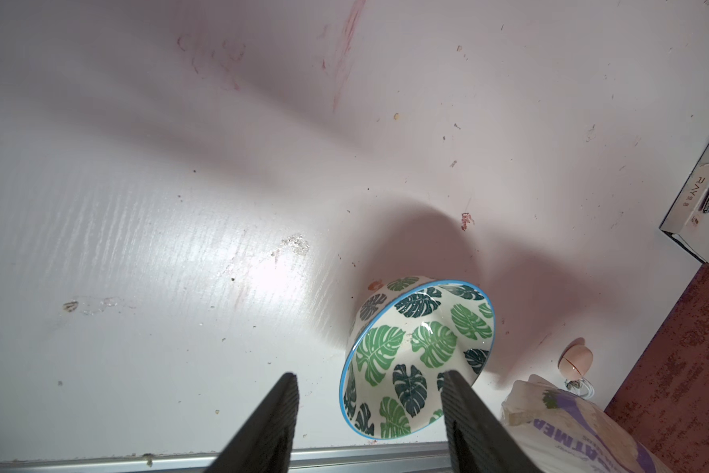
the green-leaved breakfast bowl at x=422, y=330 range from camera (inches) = 9.1
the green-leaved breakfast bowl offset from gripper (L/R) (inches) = right 1.8
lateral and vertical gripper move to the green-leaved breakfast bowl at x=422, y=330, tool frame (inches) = right 1.8 and down 3.4
